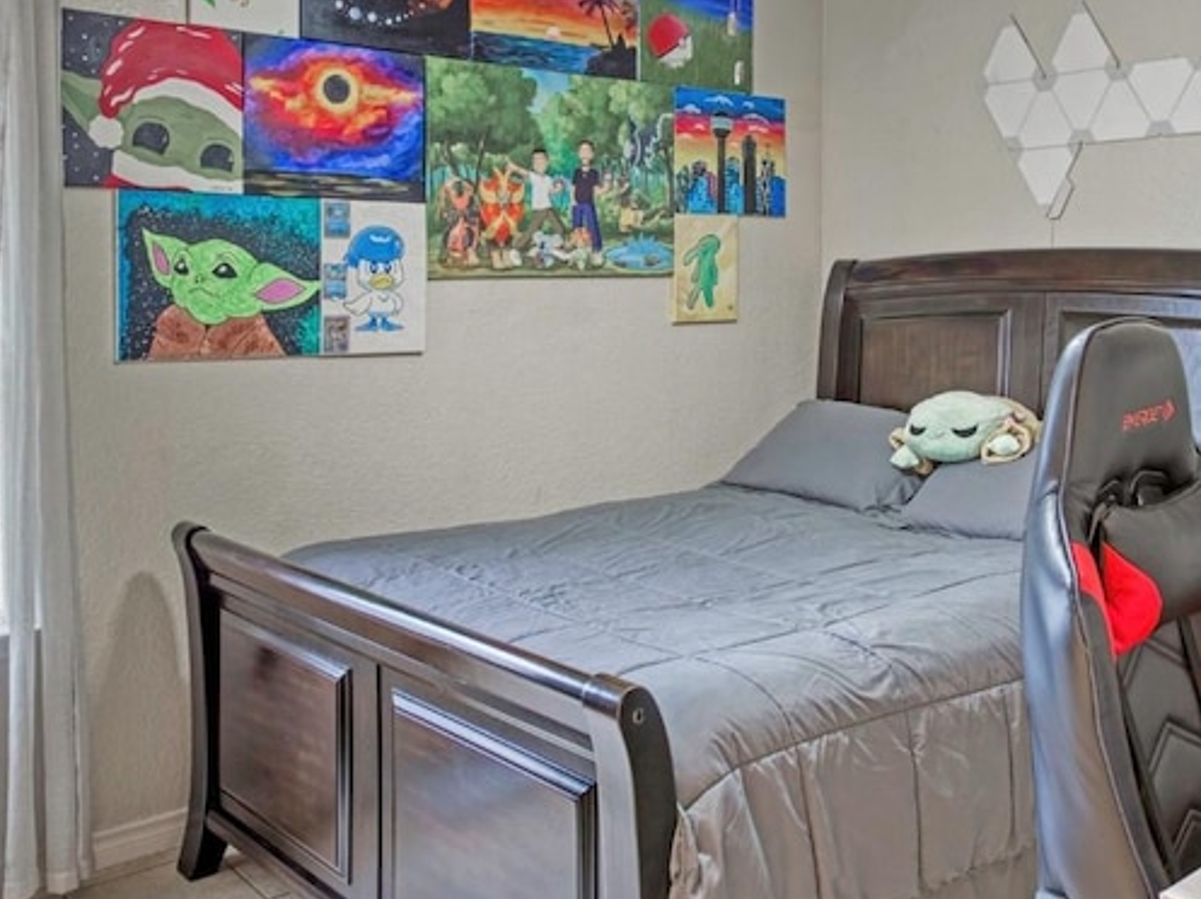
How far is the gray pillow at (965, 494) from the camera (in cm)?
358.4
